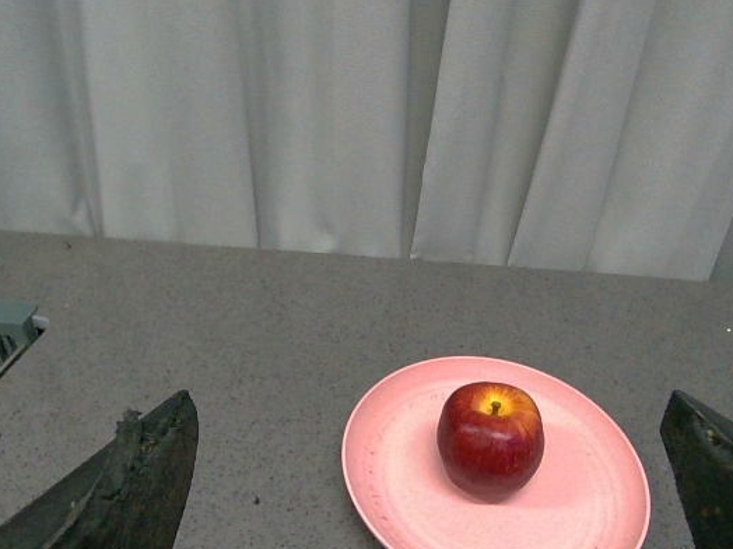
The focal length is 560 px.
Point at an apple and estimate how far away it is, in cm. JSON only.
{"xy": [490, 437], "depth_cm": 37.9}
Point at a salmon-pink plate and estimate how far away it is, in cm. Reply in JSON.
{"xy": [546, 546], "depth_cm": 38.6}
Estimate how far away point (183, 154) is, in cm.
67.4
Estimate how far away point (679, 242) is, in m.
0.697
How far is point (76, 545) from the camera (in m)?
0.065
